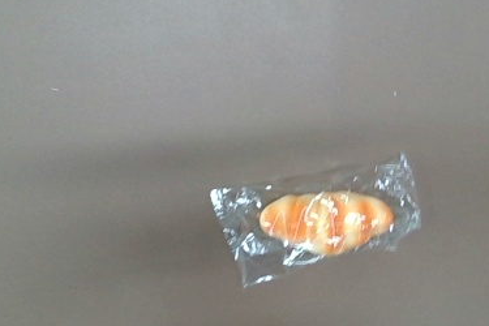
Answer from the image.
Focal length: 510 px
What gripper opening do I need for the wrapped bread roll at (324, 221) (centimeters)? Roughly is fine. Tell me briefly.

It measures about 6 centimetres.

Can you estimate how long the wrapped bread roll at (324, 221) is (centimeters)? Roughly is fine. Tell me briefly.

14 centimetres, roughly.

Tell me the distance from the viewpoint to the wrapped bread roll at (324, 221). Use centimeters. Roughly is fine. Tell me briefly.

Estimated at 50 centimetres.

